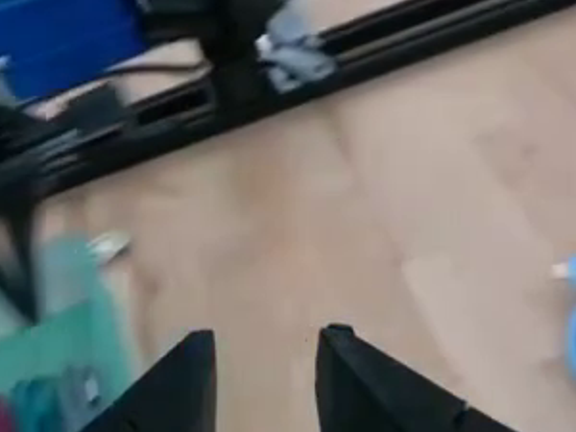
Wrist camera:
Please tell me the depth of point column 386, row 173 as seen from the camera. (Unit: centimetres) Approximately 51.0 cm.
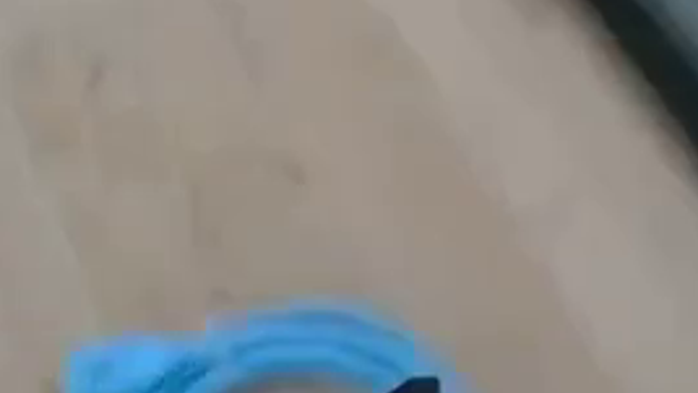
Please tell me the depth of point column 509, row 248 as seen from the camera. (Unit: centimetres) Approximately 27.7 cm.
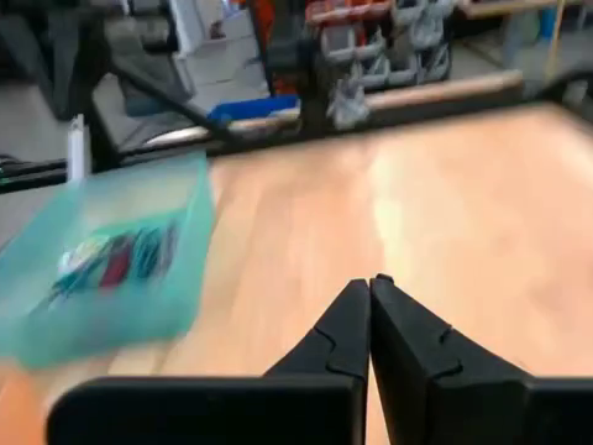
Please tell me the depth of point column 58, row 265 as seen from the camera. (Unit: centimetres) Approximately 49.2 cm.
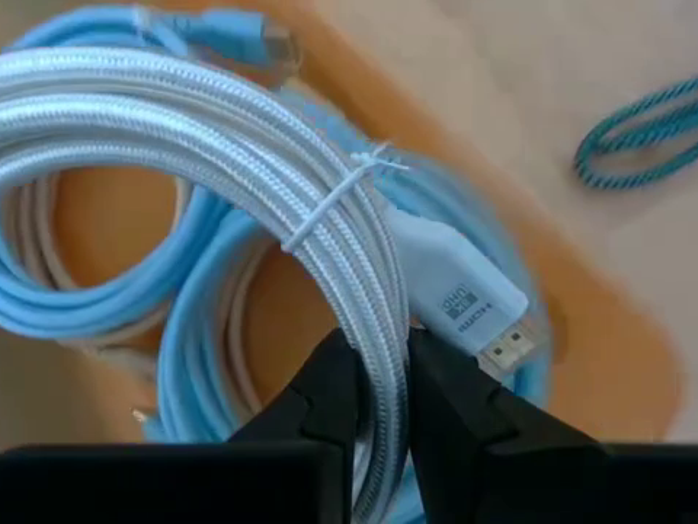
Please tell me the depth of point column 304, row 179 as seen from the camera. (Unit: centimetres) Approximately 8.1 cm.
